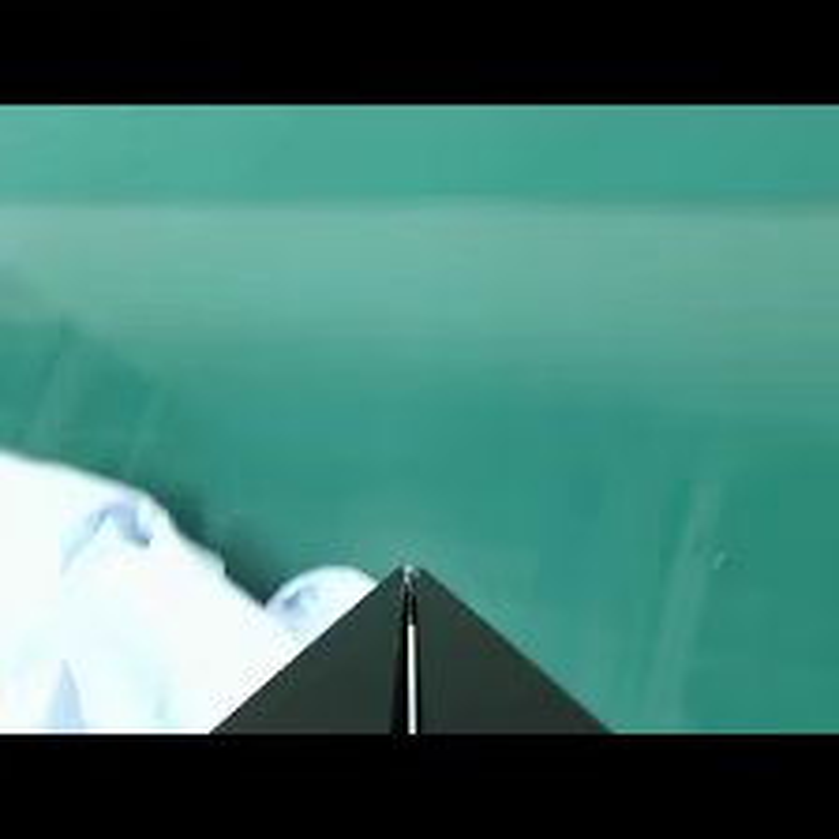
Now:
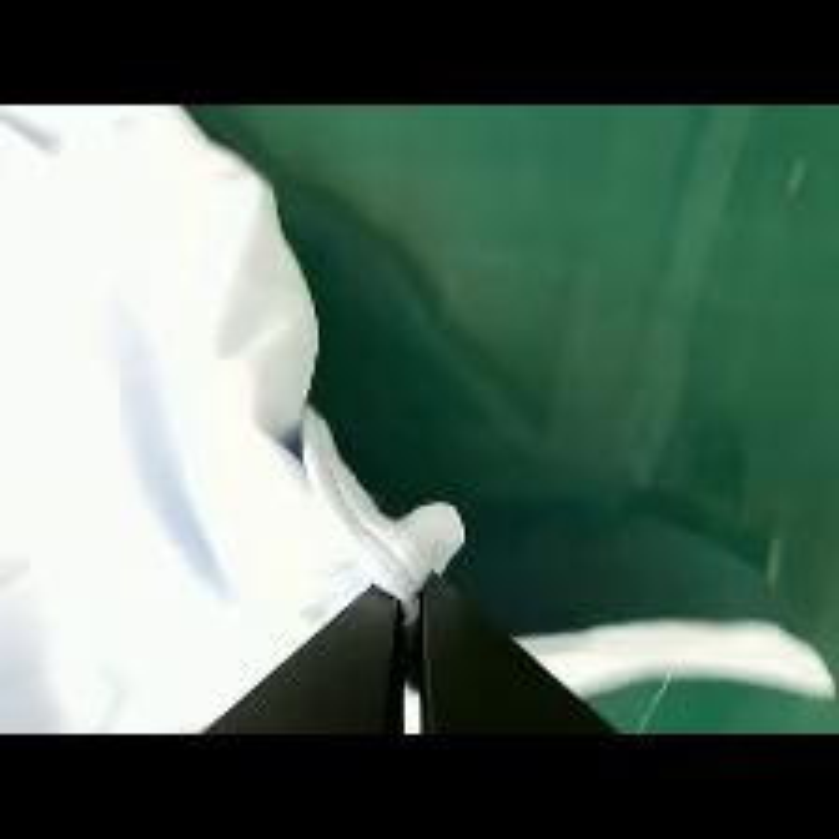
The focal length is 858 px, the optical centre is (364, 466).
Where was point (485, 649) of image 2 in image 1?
on the gripper
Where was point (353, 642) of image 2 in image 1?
on the gripper
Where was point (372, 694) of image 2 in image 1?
on the gripper
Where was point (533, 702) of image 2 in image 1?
on the gripper
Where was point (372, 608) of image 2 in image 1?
on the gripper
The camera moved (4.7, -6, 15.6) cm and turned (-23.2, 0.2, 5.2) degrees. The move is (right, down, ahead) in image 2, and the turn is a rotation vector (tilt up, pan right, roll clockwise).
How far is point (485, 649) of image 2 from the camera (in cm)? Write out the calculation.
In image 1: it moves with the camera, so can't triangulate
Estimated depth ≈ 12.6 cm
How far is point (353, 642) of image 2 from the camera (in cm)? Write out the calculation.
In image 1: it moves with the camera, so can't triangulate
Estimated depth ≈ 13.0 cm
